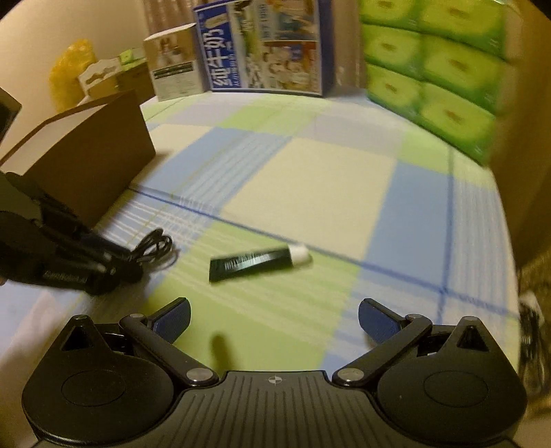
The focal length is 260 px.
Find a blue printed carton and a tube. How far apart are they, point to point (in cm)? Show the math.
Blue printed carton: at (261, 48), depth ≈ 40.9 cm
Tube: at (256, 262), depth ≈ 20.7 cm
Offset in the image plane ≈ 39.7 cm
Depth offset = 40.9 − 20.7 = 20.2 cm
Straight-line distance = √(offset in the image plane² + depth offset²) = √(39.7² + 20.2²) = 44.5 cm
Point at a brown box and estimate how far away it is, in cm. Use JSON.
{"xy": [86, 161], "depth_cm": 23.7}
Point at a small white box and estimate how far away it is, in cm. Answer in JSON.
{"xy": [173, 69], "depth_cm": 49.1}
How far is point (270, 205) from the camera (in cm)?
26.2
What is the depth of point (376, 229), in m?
0.229
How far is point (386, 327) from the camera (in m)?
0.104
